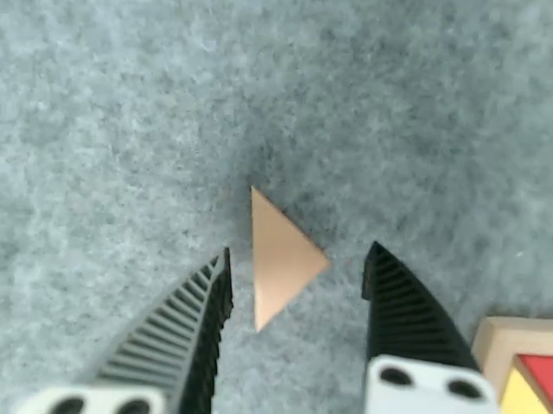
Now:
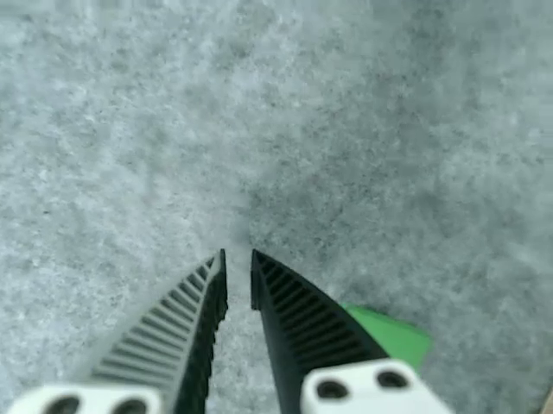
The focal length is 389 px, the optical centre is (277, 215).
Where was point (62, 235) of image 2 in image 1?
out of view
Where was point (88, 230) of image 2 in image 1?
out of view
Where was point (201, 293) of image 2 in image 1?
on the gripper
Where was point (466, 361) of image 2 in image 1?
out of view
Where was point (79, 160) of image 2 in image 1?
out of view
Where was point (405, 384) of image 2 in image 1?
on the gripper
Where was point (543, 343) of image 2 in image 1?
out of view
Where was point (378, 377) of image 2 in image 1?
on the gripper
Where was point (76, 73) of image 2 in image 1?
out of view
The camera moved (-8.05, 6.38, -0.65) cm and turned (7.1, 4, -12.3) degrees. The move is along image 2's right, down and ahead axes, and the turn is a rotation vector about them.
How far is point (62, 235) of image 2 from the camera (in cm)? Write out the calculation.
Same point in image 1: out of view, so can't triangulate
Estimated depth: about 13.8 cm
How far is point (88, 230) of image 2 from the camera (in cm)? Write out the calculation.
Same point in image 1: out of view, so can't triangulate
Estimated depth: about 13.8 cm
